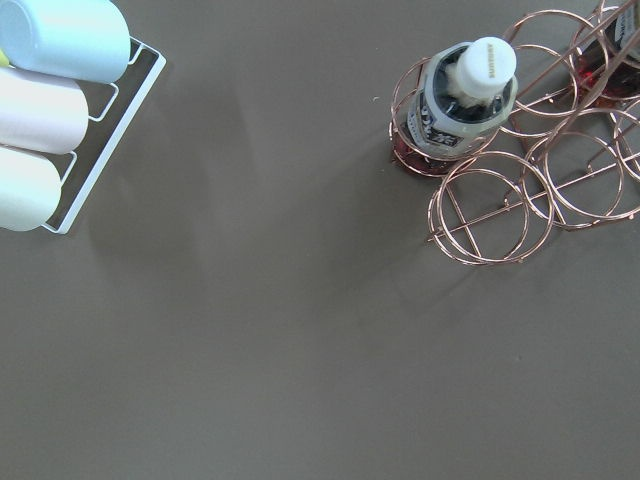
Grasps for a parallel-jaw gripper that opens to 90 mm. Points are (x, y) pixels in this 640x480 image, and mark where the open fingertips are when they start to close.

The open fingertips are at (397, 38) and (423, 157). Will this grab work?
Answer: No

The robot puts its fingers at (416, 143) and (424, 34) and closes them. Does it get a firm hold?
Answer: No

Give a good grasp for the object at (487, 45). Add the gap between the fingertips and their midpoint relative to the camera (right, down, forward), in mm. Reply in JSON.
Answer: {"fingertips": [[465, 27], [473, 146]], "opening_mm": 74, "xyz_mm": [90, -95, 281]}

